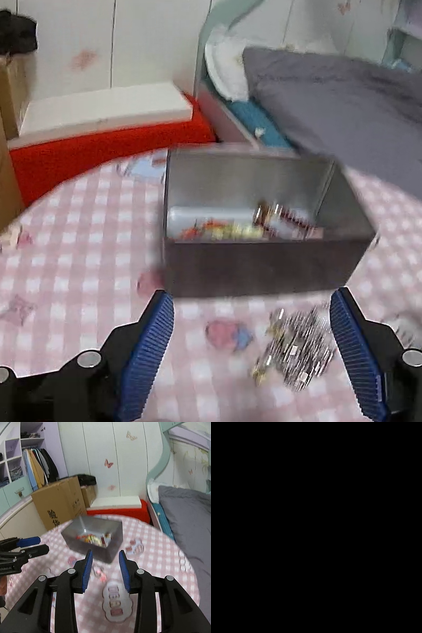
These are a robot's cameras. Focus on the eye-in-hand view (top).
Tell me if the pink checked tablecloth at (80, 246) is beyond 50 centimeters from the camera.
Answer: No
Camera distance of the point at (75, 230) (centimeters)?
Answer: 26.5 centimeters
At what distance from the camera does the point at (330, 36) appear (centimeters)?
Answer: 141.7 centimeters
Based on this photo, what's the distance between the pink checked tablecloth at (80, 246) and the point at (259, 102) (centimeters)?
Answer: 98.3 centimeters
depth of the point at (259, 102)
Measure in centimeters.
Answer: 110.5 centimeters
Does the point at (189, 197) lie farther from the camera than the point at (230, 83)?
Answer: No
